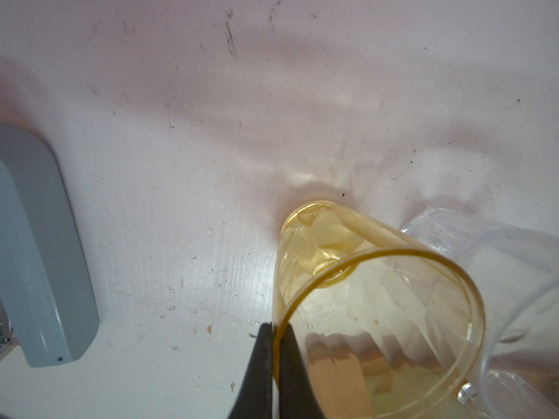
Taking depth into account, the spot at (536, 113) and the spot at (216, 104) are 0.209 metres apart.
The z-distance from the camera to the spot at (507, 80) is 0.150 metres.
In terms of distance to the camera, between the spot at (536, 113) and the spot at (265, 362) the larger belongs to the spot at (536, 113).
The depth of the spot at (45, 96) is 0.133 metres.
